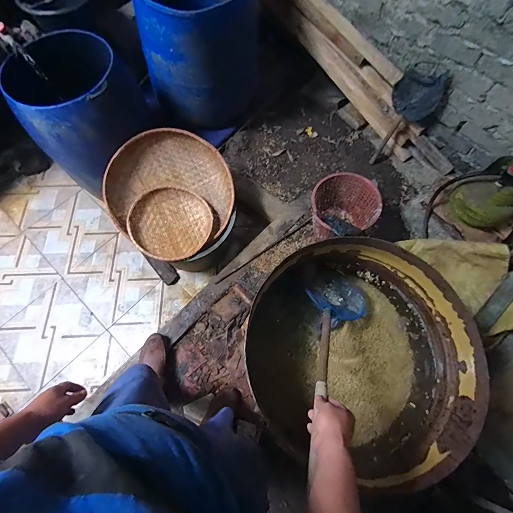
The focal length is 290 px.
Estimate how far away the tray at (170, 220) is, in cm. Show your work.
Endpoints: (126, 223), (214, 223)
Real size ≈ 40.3 cm
Apparent size = 214 - 126 = 88 px
Distance = focal length · real size / apparent size = 290 · 40.3 / 88 = 132.8 cm
